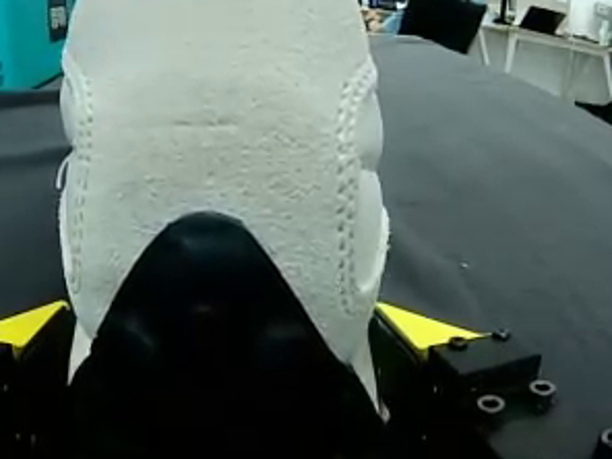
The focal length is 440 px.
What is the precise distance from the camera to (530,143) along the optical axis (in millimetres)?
336

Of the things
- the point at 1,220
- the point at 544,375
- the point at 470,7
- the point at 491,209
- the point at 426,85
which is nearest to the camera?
the point at 544,375

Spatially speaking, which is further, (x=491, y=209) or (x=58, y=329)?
(x=491, y=209)

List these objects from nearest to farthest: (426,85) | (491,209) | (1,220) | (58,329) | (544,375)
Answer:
(58,329) < (544,375) < (1,220) < (491,209) < (426,85)

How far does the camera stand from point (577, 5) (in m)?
3.054

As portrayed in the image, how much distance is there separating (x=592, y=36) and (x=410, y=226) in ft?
14.339

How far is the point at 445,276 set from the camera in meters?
0.177

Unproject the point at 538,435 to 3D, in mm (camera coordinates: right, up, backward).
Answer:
(38, -34, -58)

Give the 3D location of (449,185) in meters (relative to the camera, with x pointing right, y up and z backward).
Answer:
(0.087, 0.024, -0.253)

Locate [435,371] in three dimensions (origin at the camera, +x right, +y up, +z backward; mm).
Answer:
(26, -28, -79)

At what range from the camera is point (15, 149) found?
0.235 m

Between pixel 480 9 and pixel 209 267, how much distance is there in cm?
225.5

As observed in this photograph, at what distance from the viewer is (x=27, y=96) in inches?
12.71

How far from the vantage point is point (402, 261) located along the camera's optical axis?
18.2 centimetres

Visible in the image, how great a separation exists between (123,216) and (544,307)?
0.533 ft

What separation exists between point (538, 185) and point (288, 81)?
250 millimetres

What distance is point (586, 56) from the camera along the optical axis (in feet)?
10.460

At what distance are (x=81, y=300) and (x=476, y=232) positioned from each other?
0.185 m

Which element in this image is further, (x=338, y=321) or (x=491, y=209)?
(x=491, y=209)

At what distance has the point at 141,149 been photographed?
6.9 cm

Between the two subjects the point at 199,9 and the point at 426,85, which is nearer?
the point at 199,9

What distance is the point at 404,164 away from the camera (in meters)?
0.275
